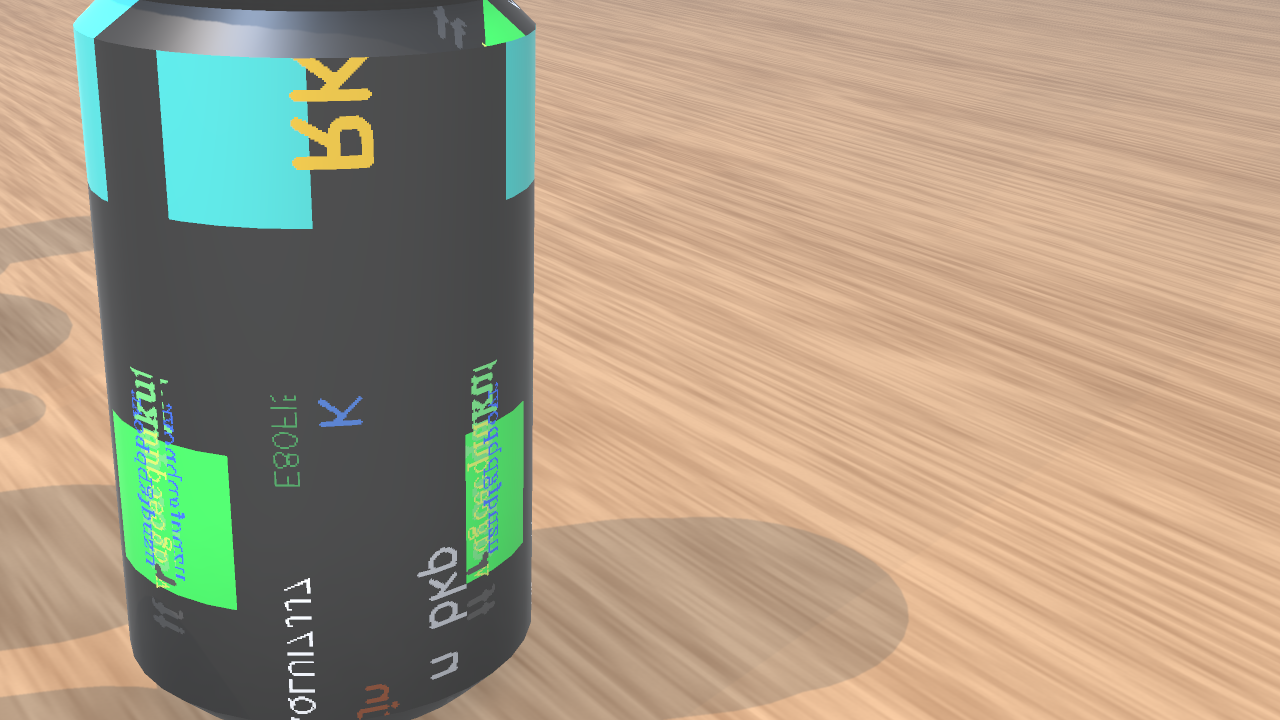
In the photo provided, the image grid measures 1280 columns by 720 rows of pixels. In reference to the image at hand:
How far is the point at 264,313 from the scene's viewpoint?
0.201 meters

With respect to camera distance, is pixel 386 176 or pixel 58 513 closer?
pixel 386 176

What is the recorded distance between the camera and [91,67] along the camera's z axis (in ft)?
0.663

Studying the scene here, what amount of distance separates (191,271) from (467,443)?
4.4cm

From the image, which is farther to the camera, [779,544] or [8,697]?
[779,544]

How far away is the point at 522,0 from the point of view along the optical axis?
1.019 m

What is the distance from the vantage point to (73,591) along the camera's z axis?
26.8cm

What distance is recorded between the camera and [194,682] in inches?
8.84

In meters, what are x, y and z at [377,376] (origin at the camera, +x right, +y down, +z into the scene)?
(-0.035, 0.002, 0.207)

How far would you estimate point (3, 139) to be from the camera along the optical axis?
59.2cm

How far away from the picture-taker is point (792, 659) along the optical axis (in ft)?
0.835

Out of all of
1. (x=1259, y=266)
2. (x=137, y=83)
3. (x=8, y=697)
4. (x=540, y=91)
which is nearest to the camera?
(x=137, y=83)

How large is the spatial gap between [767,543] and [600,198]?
0.855ft

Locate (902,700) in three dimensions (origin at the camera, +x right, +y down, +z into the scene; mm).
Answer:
(41, 53, 244)

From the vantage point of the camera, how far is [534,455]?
0.329 metres

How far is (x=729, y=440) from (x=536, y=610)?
85 millimetres

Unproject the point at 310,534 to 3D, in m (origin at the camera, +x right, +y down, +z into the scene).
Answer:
(-0.045, 0.024, 0.212)

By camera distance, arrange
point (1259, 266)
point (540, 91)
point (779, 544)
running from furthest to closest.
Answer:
point (540, 91) → point (1259, 266) → point (779, 544)

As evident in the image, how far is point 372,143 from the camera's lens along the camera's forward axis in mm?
197

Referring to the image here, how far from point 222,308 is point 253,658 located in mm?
52

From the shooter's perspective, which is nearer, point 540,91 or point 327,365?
point 327,365

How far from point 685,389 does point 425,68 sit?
0.180 meters

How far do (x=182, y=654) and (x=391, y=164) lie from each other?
0.079 m
